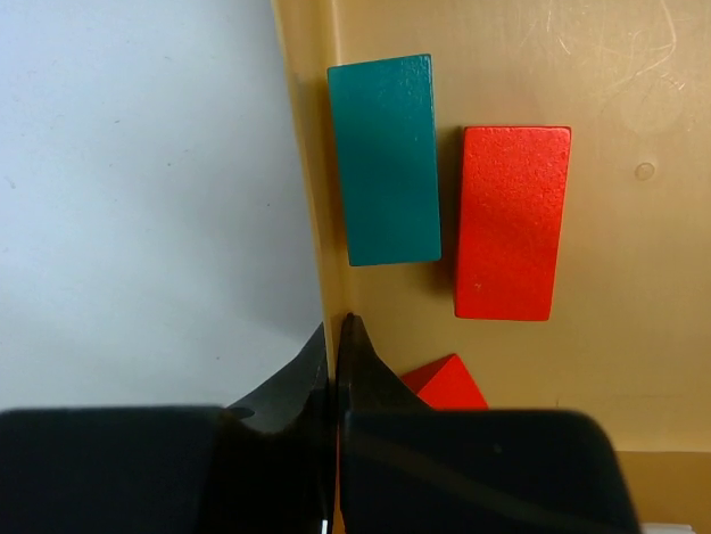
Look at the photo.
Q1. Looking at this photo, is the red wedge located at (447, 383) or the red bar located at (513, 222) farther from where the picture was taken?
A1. the red wedge

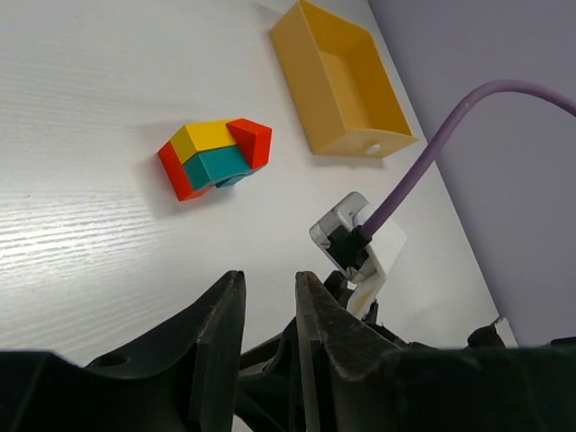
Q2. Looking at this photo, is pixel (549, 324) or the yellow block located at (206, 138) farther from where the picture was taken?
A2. pixel (549, 324)

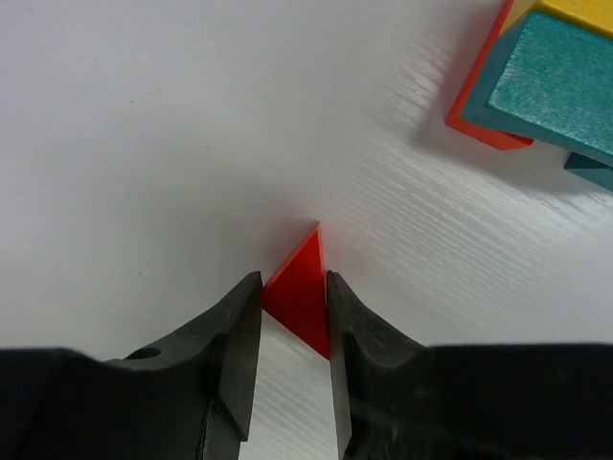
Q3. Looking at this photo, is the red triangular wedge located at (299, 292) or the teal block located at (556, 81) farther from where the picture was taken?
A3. the red triangular wedge

